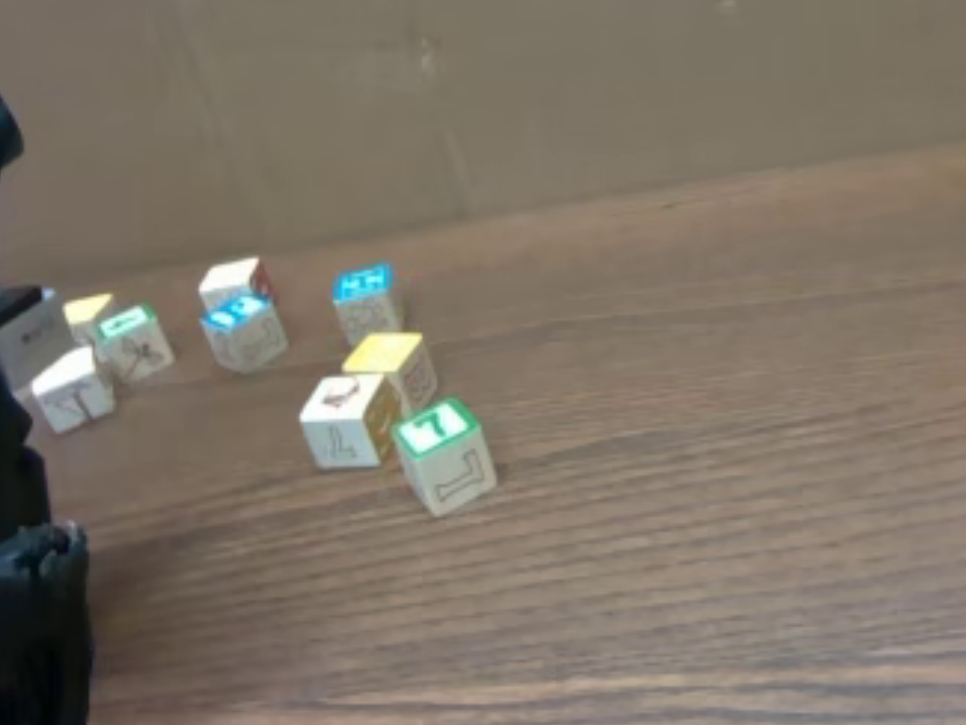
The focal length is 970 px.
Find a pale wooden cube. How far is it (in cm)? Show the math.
Pixel: (352, 411)
Endpoints: (349, 375), (349, 467)
Size in pixels = 467 - 375 = 92 px
True size ≈ 4.0 cm
Depth = focal length × true size / size in pixels = 970 × 4.0 / 92 = 42.2 cm
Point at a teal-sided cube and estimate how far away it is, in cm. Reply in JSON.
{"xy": [364, 289], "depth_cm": 51.6}
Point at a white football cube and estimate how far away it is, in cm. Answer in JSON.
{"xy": [132, 349], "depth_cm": 53.4}
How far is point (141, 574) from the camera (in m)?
0.392
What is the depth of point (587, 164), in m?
0.634
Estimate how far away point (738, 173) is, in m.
0.629
